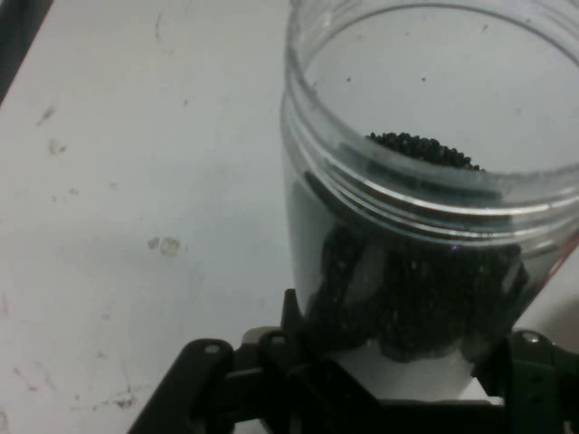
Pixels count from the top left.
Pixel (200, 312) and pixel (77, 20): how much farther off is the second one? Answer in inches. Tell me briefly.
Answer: Around 6.1 inches deeper.
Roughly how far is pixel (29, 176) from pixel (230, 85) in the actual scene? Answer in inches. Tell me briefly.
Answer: 6.2 inches or so.
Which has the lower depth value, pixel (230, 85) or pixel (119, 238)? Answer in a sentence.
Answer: Pixel (119, 238) is nearer the lens.
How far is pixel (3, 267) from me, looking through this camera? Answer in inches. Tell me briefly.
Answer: Estimated at 13.6 inches.
